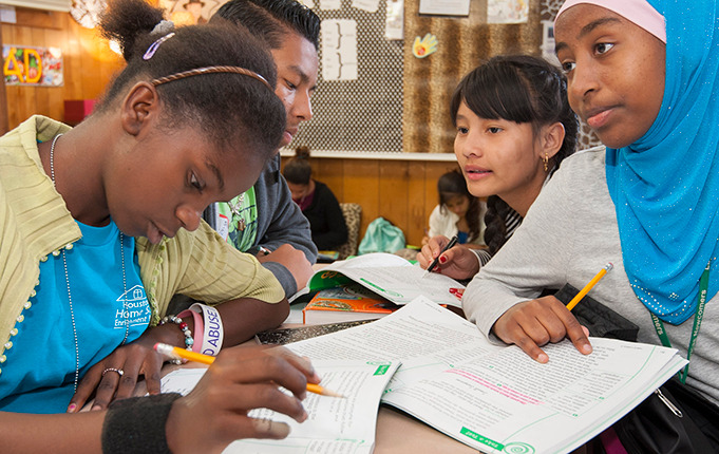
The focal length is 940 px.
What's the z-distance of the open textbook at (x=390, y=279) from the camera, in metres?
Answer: Estimated at 1.381 metres.
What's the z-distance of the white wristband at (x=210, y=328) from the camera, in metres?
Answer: Estimated at 1.130 metres.
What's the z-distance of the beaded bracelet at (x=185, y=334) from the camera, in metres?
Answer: Estimated at 1.123 metres.
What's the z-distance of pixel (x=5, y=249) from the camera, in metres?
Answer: Estimated at 0.929 metres.
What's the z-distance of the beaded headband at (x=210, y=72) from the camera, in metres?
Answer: Estimated at 0.987 metres.
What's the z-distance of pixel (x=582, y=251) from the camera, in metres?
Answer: Estimated at 1.198 metres.
